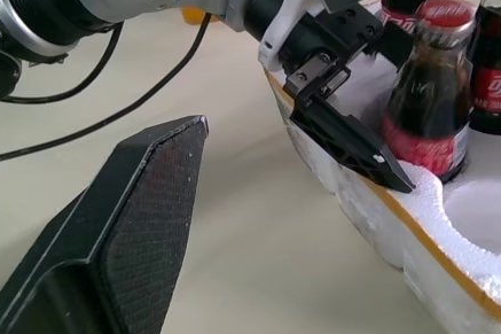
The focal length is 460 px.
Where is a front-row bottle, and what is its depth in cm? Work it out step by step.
Location: (431, 90)
Opposite edges: (395, 82), (469, 90)
Size in pixels = √((469 - 395)² + (90 - 82)²) = 74 px
Physical size ≈ 4.4 cm
Depth = focal length × physical size / size in pixels = 460 × 4.4 / 74 = 27.4 cm
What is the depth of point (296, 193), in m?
0.374
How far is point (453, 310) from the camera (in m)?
0.244
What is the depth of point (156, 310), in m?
0.072
